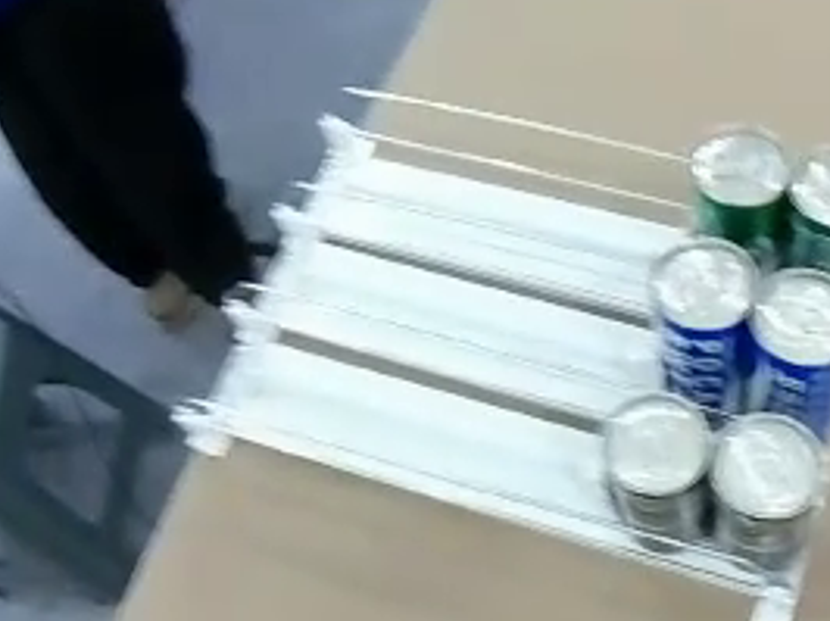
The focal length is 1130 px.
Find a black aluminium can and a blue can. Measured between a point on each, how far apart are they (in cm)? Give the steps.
Black aluminium can: at (762, 457), depth ≈ 51.9 cm
Blue can: at (700, 279), depth ≈ 54.0 cm
Gap across the image ≈ 8.9 cm
Depth gap = 54.0 - 51.9 = 2.1 cm
Distance = sqrt(gap across the image^2 + depth gap^2) = sqrt(8.9^2 + 2.1^2) = 9.1 cm
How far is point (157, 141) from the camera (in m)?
1.29
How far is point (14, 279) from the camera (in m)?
1.86
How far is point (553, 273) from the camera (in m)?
0.70
